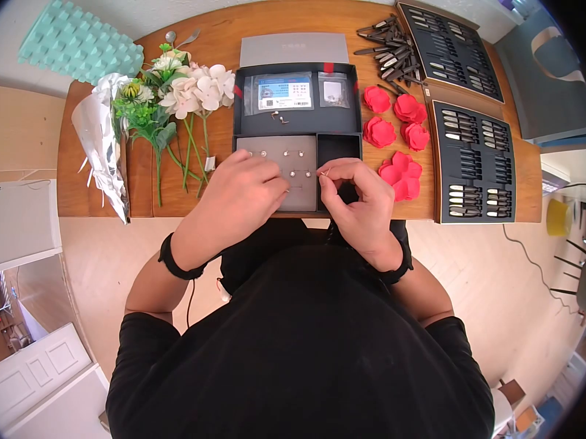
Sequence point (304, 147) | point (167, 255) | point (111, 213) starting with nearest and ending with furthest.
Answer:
point (167, 255) → point (304, 147) → point (111, 213)

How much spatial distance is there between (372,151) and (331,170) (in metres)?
0.134

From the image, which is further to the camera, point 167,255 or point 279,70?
point 279,70

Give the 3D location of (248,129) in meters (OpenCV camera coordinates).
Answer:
(-0.075, -0.156, 0.364)

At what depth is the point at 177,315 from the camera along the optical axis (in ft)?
1.225

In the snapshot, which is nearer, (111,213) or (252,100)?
(252,100)

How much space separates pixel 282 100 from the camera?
1.140ft

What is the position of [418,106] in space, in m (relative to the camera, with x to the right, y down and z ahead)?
(0.224, -0.196, 0.314)

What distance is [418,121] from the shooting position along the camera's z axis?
322 mm

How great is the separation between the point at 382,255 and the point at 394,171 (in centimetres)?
14.3

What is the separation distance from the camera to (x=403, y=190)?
1.121 feet

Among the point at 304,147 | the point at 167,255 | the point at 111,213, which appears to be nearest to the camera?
the point at 167,255

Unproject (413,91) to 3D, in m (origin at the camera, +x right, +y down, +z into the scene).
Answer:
(0.233, -0.240, 0.332)

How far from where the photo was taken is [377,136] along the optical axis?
33.4 centimetres

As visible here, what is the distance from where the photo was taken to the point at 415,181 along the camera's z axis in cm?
34.2

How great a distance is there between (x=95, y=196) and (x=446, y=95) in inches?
31.79

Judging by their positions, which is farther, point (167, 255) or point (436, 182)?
point (436, 182)

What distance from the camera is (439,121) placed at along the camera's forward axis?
313 millimetres

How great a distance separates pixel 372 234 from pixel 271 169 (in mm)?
153

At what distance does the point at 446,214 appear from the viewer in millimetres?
332

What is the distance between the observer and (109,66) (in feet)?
0.859

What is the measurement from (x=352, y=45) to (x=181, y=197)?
1.453 ft

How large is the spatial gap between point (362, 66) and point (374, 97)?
7.3cm
